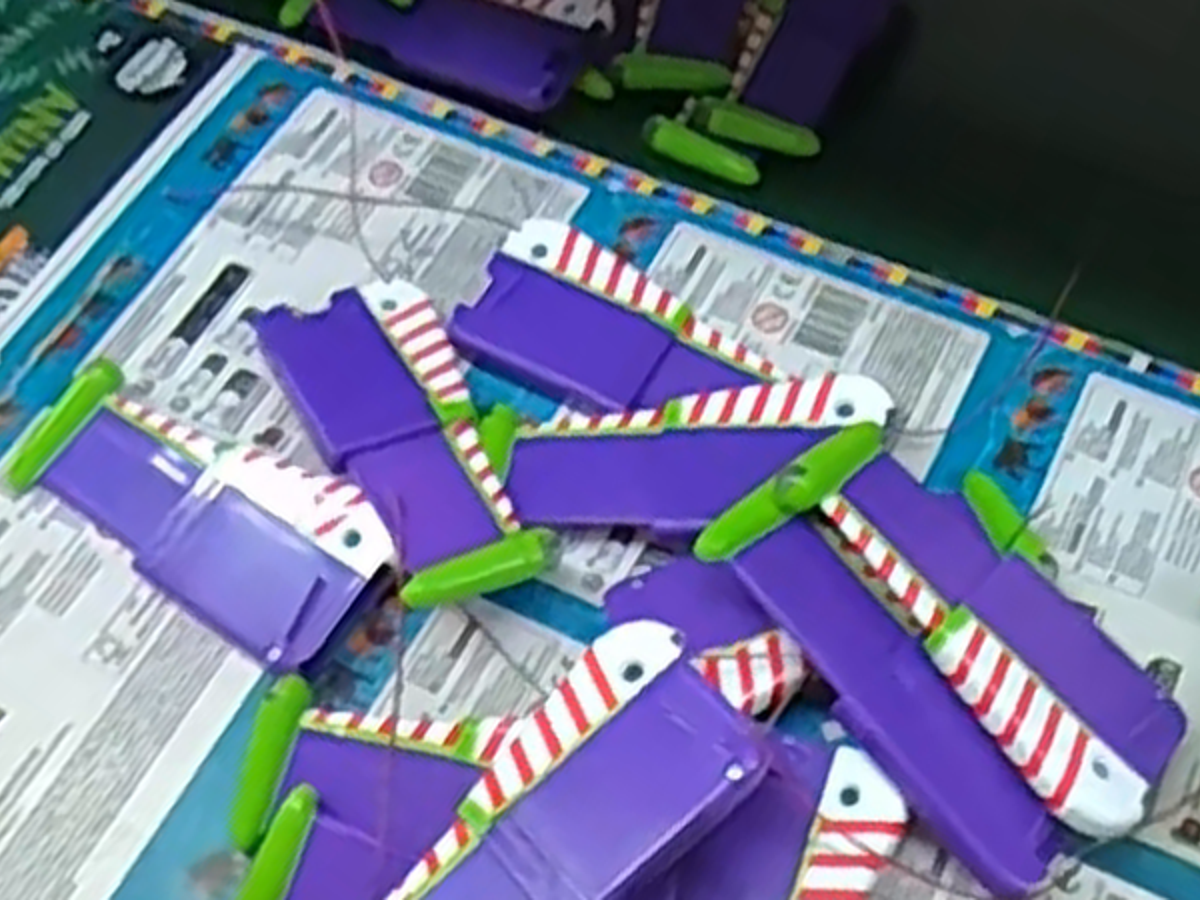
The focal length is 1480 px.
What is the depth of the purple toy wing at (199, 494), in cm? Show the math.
Opposite edges: (58, 398), (352, 605)
Physical size ≈ 10.2 cm
Size in pixels = √((352 − 58)² + (605 − 398)²) = 360 px
Distance = focal length × physical size ÷ size in pixels = 1480 × 10.2 ÷ 360 = 41.9 cm
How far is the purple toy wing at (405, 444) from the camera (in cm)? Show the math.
Opposite edges: (338, 291), (495, 591)
Physical size ≈ 9.8 cm
Size in pixels = √((495 − 338)² + (591 − 291)²) = 339 px
Distance = focal length × physical size ÷ size in pixels = 1480 × 9.8 ÷ 339 = 42.8 cm
